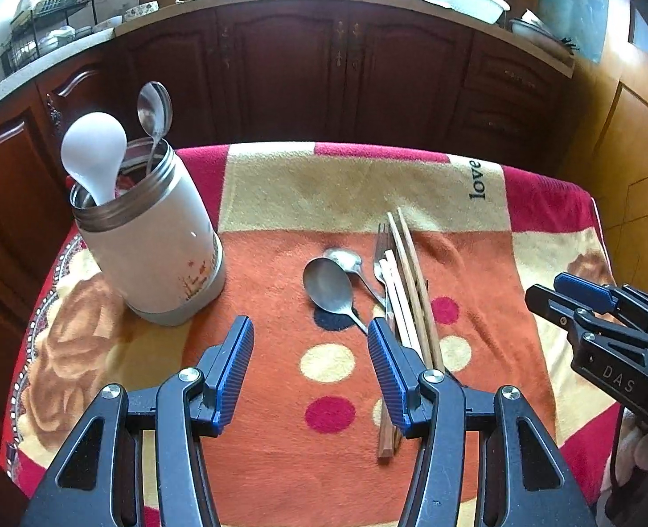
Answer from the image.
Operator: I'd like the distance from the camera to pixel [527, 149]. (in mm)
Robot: 865
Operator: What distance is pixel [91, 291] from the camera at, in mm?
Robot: 218
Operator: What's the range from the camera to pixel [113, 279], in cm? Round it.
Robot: 16
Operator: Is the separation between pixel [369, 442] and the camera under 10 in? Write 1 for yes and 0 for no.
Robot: 1
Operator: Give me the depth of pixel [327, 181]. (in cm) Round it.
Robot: 28
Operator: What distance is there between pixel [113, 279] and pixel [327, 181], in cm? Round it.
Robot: 22
